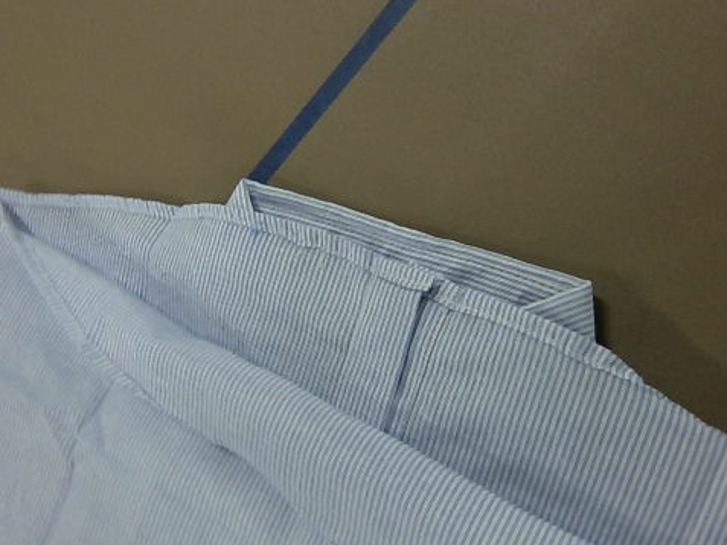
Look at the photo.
- Estimate the true distance between the spot at (668, 325) and the spot at (456, 373).
[A] 0.207m
[B] 0.079m
[C] 0.128m
- B
- what's the real distance the spot at (201, 361) to the spot at (310, 89)
[A] 0.076m
[B] 0.044m
[C] 0.130m
- C
- Which is the more distant of the spot at (310, 89) and the spot at (5, 480)?
[A] the spot at (5, 480)
[B] the spot at (310, 89)
- A
- What's the length of the vector from the spot at (127, 188) to the spot at (386, 442)?
[A] 0.593m
[B] 0.113m
[C] 0.342m
[D] 0.197m
- D
- How far back from the lens is the spot at (386, 442)?
[A] 0.264m
[B] 0.132m
[C] 0.526m
- A
- Determine whether the spot at (127, 188) is positioned farther from the camera than the spot at (201, 361).
[A] Yes
[B] No
- A
- Give the depth of the spot at (456, 373) relative to the camera.
[A] 0.056m
[B] 0.026m
[C] 0.123m
[D] 0.271m
- D
- Depth estimate for the spot at (668, 325), please.
[A] 0.125m
[B] 0.248m
- B
